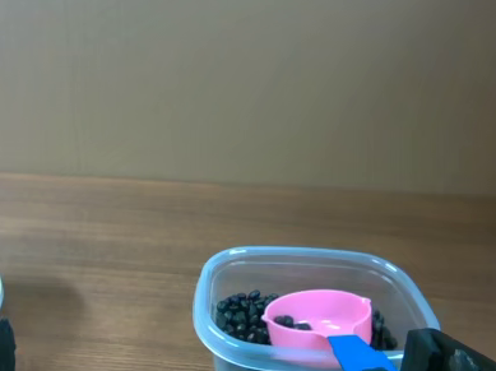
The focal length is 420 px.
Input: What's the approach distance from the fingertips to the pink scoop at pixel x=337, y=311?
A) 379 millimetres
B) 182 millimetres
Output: B
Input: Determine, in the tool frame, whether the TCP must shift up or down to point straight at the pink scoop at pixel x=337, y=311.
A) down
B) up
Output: A
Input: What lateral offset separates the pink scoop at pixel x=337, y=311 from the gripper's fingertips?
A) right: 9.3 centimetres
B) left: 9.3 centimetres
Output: A
